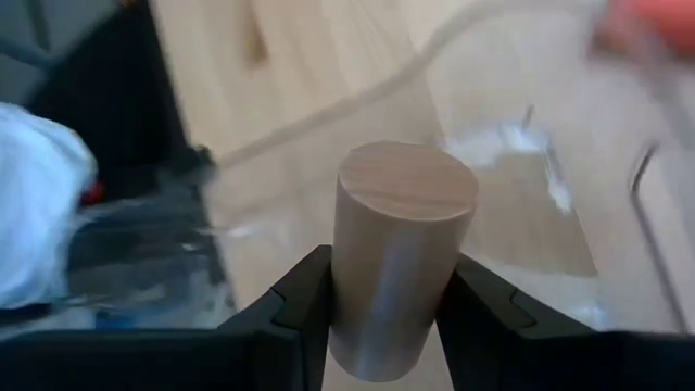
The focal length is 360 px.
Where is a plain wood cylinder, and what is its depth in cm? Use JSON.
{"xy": [406, 196], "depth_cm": 6.9}
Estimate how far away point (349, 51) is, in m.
0.218
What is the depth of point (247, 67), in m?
0.252
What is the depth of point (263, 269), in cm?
25.6
